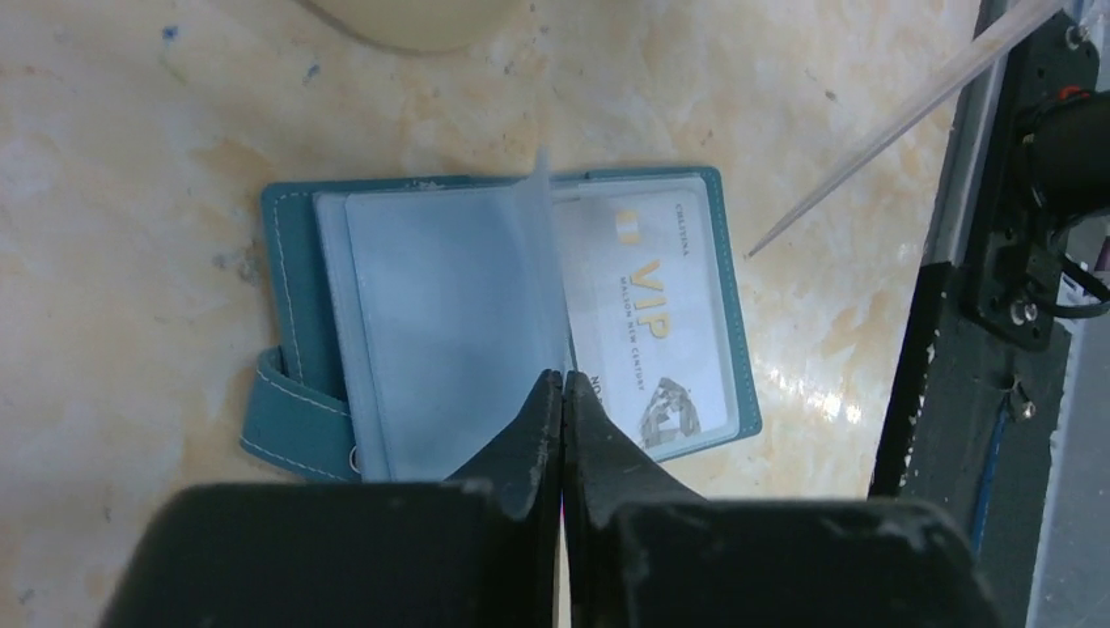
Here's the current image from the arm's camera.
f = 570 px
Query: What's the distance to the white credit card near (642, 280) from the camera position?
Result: Somewhere near 192 millimeters.
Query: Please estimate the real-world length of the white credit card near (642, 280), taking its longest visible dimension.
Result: 94 millimeters, roughly.
